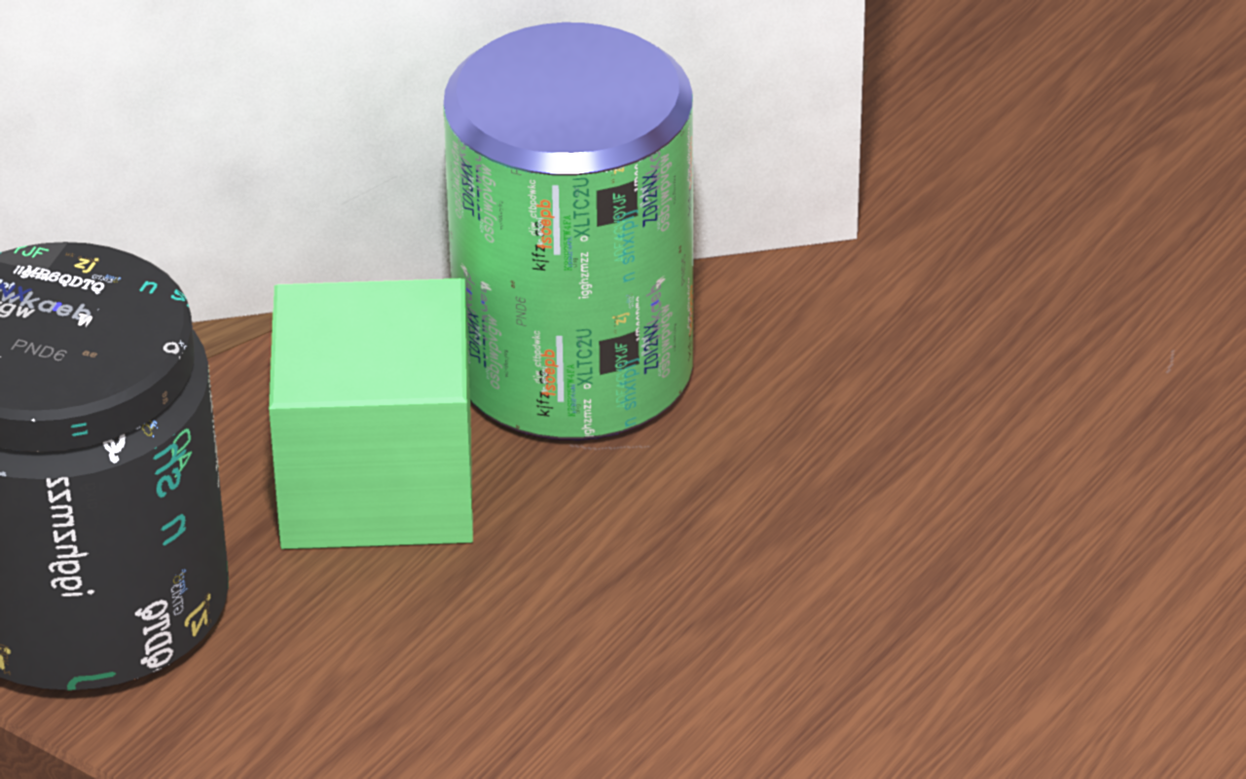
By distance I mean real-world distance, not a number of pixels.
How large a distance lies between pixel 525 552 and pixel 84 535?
0.489 feet

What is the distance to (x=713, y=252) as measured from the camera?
53.00 inches

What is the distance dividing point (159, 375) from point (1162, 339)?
34.3 cm

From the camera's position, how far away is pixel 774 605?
1.222 meters

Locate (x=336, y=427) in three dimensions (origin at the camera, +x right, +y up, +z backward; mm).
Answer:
(-83, -11, -1212)

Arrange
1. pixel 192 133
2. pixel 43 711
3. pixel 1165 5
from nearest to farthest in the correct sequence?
pixel 43 711 → pixel 192 133 → pixel 1165 5

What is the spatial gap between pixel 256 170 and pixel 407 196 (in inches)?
1.95

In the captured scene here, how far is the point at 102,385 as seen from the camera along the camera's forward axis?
1.137 meters

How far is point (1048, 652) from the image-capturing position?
120.6 cm

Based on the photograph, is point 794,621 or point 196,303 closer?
point 794,621

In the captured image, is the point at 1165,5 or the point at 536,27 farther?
the point at 1165,5

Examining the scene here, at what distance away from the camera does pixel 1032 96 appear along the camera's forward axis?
141.2cm

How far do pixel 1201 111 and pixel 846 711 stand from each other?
314 millimetres

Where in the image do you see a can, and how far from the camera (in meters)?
[572, 227], 1.220 meters

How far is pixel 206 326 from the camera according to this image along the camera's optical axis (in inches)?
52.06

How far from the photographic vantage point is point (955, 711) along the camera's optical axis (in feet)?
3.897

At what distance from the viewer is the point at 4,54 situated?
124.6 centimetres

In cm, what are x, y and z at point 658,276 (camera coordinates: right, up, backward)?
(1.1, 3.4, -124.6)
